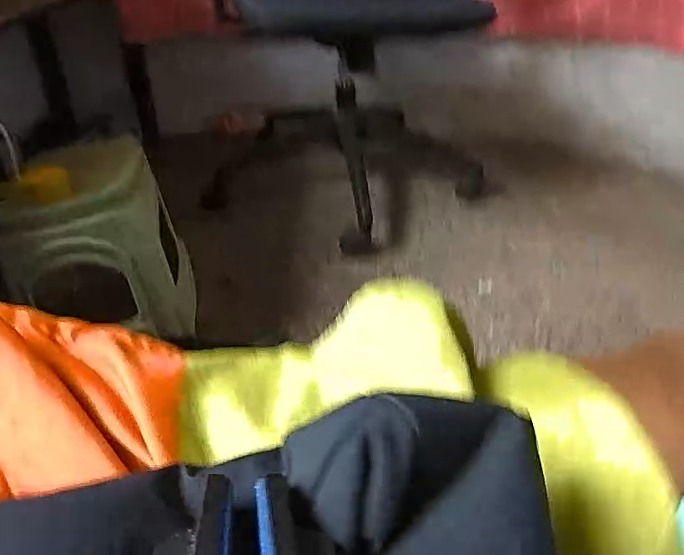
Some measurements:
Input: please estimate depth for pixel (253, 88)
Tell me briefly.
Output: Looking through the camera, pixel (253, 88) is about 144.2 cm away.
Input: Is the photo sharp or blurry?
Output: Rather blurry
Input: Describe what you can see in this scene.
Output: Bright yellow, orange and dark fabric fills the lower part of the view. Behind it, a pale green plastic stool stands on the left and the wheeled base of a dark office chair rests on a brownish floor. The wall behind is red above and whitish below.
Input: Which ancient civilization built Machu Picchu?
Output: The Inca
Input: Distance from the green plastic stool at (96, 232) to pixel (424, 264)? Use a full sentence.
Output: The 3D distance between pixel (424, 264) and the green plastic stool at (96, 232) comes to 65.0 cm.
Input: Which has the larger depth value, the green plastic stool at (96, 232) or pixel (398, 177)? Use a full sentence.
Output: Of the green plastic stool at (96, 232) and pixel (398, 177), the one sitting further away is pixel (398, 177).
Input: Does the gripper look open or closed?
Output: It's hard to tell
